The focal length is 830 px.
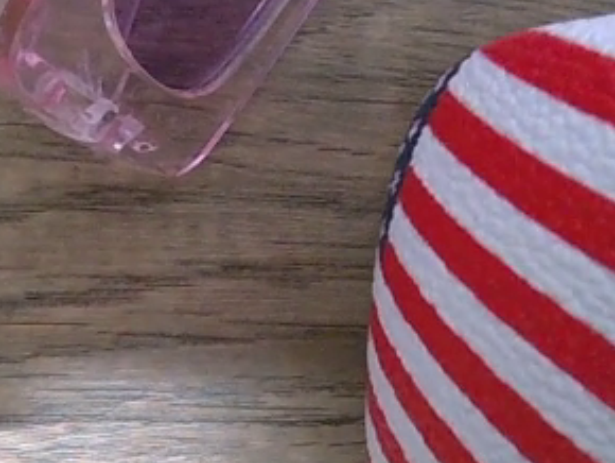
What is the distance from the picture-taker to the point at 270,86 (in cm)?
11.8

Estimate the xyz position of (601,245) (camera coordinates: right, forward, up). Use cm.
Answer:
(2.1, 6.3, -0.1)

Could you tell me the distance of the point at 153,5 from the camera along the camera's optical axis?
0.363ft

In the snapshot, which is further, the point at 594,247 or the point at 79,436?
the point at 79,436

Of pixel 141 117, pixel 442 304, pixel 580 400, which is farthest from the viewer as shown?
pixel 141 117

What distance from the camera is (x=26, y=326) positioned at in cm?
11.2

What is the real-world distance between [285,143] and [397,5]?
0.024m

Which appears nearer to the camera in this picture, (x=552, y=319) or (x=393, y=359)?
(x=552, y=319)

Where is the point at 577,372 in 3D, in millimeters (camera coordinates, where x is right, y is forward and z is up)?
(20, 64, -10)

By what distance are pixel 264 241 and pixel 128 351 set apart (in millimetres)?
25

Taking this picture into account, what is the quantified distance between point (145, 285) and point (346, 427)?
0.129 feet

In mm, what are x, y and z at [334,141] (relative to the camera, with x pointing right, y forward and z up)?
(3, 122, 13)

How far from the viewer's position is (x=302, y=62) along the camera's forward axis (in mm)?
118

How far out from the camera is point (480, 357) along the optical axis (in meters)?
0.077

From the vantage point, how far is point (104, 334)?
0.115m

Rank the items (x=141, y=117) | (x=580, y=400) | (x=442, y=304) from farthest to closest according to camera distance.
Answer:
1. (x=141, y=117)
2. (x=442, y=304)
3. (x=580, y=400)

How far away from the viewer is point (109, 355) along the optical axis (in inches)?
4.56

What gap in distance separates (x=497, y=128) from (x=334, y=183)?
45mm

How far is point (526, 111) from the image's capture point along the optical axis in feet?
0.247

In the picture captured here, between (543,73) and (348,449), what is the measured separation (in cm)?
7.4

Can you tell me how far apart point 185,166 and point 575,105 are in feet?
0.194

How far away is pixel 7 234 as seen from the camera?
0.109 metres
